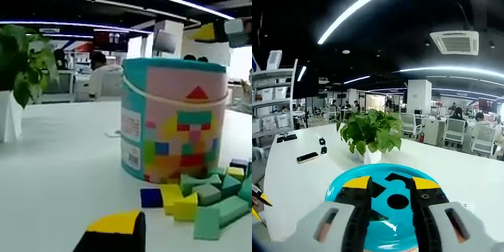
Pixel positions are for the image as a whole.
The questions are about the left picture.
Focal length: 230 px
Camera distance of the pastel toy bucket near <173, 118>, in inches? 13.0 inches
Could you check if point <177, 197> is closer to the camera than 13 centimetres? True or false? false
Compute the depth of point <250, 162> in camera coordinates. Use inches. 14.0 inches
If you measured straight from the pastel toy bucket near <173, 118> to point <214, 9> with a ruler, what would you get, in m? 5.636 metres
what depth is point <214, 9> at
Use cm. 473.0 centimetres
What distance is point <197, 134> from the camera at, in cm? 33.7 centimetres
